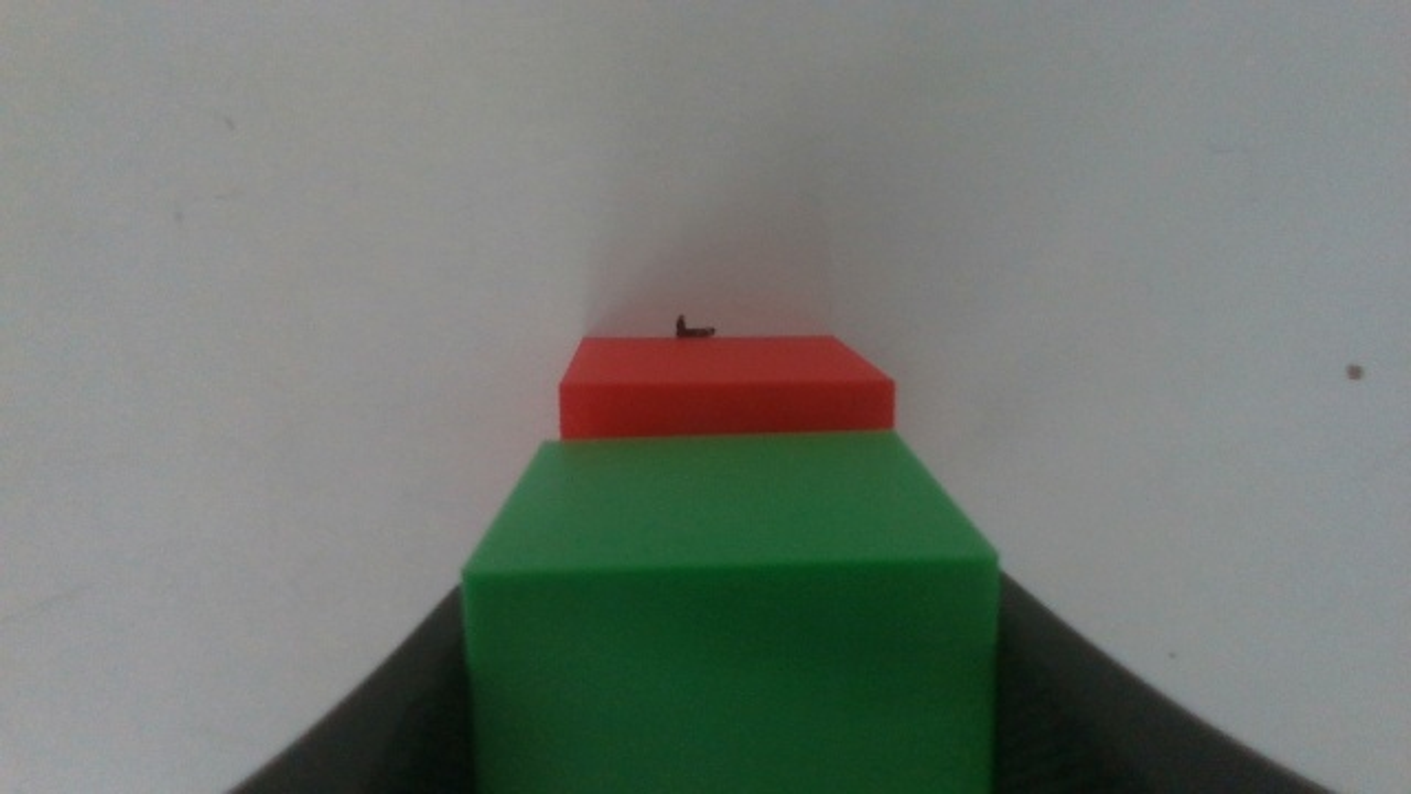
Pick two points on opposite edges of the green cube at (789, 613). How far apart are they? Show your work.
True size ~ 5.2 cm
Opposite edges: (466, 613), (995, 613)
Size in pixels = 995 - 466 = 529 px
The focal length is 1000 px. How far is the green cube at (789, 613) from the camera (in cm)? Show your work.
Depth = focal length * true size / size in pixels = 1000 * 5.2 / 529 = 9.8 cm
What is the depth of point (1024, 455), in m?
0.20
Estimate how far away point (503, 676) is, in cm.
10.0
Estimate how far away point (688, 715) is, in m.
0.10
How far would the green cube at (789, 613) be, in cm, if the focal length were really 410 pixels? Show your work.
Depth = focal length * true size / size in pixels = 410 * 5.2 / 529 = 4.0 cm
